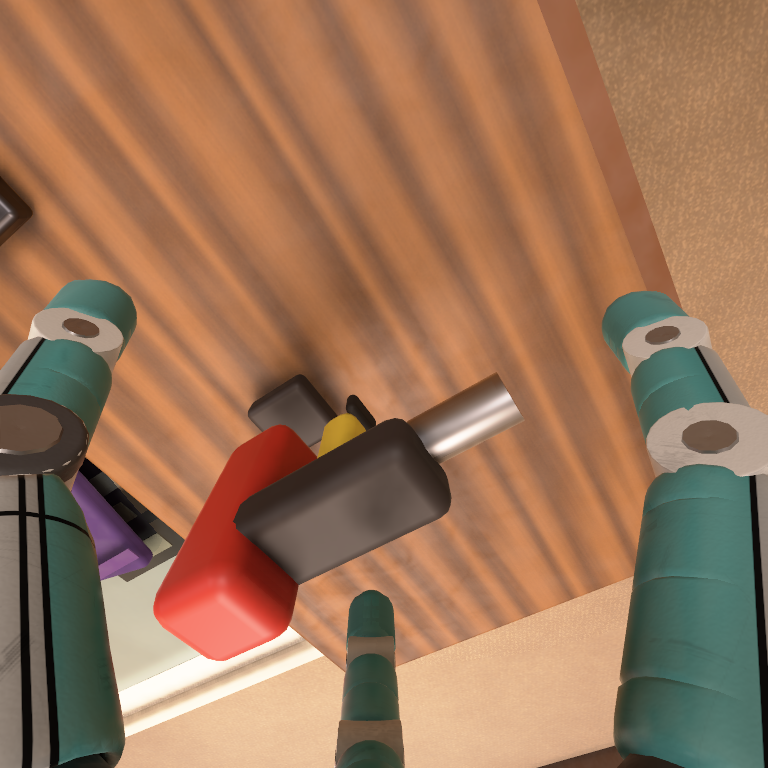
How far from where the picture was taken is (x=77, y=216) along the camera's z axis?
29.1cm

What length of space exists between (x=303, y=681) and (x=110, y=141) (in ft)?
7.478

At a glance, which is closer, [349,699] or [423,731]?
[349,699]

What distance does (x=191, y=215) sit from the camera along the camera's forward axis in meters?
0.290

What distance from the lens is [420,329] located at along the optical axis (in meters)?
0.328

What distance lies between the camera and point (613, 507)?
410 millimetres

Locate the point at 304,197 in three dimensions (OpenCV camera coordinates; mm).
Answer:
(-54, -126, 285)

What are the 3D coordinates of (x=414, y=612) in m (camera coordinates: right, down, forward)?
(0.035, 0.262, 0.482)

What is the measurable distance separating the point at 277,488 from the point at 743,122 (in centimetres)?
130.4

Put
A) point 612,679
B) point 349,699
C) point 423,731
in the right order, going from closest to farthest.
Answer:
point 349,699 < point 612,679 < point 423,731

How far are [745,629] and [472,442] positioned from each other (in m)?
0.149

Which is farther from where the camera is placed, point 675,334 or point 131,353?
point 131,353

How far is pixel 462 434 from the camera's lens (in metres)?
0.192

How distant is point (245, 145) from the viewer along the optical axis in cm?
27.1

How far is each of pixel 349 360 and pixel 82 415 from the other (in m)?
0.267

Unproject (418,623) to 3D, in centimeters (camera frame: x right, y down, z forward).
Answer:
(4.0, 28.0, 49.1)

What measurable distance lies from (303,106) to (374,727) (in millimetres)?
308

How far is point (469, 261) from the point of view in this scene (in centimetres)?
30.4

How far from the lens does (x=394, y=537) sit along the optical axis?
19.6 centimetres

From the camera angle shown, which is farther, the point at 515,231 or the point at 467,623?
the point at 467,623

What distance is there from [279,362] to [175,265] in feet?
0.335

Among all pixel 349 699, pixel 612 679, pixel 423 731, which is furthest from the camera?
pixel 423 731

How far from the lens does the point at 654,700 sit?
4.5 centimetres
